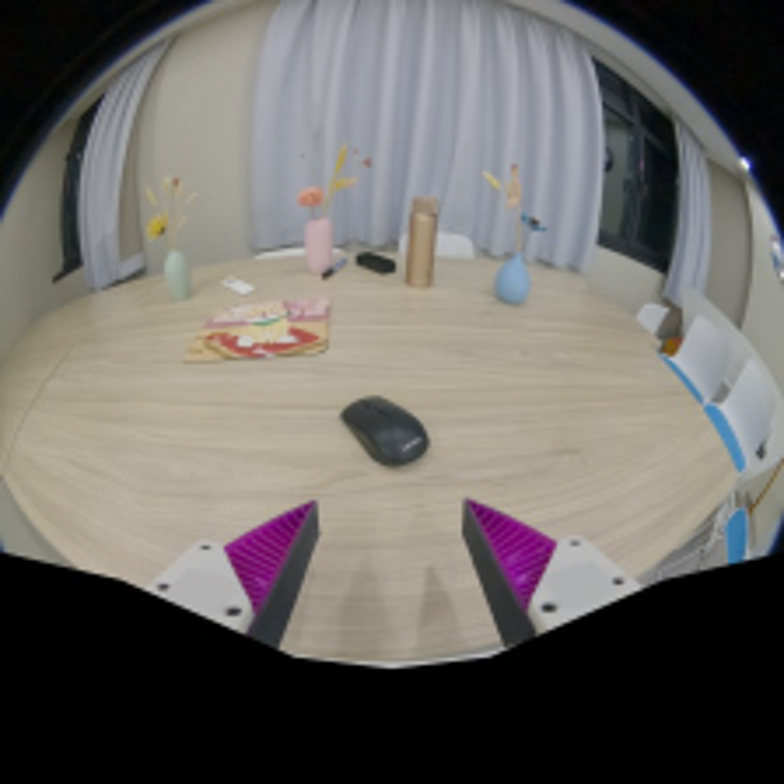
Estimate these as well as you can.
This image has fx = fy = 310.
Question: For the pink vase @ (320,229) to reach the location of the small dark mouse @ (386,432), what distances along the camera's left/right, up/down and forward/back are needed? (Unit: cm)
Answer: right: 17.0 cm, down: 43.5 cm, back: 34.9 cm

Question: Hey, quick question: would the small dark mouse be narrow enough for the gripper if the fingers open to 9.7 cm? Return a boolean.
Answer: true

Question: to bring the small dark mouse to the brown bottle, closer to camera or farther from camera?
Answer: farther

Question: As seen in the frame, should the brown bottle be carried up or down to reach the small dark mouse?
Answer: down

